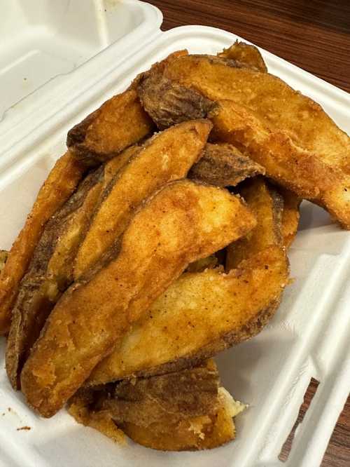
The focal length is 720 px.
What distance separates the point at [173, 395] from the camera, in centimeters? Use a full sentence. From where the picture was taken, the point at [173, 395] is about 27.0cm away.
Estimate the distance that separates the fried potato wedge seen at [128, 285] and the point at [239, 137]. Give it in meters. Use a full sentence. The direct distance between the fried potato wedge seen at [128, 285] and the point at [239, 137] works out to 0.089m.
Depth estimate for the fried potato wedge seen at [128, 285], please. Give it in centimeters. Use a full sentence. Relative to the camera, the fried potato wedge seen at [128, 285] sits at a depth of 26.4cm.
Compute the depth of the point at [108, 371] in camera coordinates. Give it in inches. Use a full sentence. The estimated depth of the point at [108, 371] from the camera is 10.7in.
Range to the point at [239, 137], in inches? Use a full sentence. From where the picture was taken, the point at [239, 137] is about 12.2in away.
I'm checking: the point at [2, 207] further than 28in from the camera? no
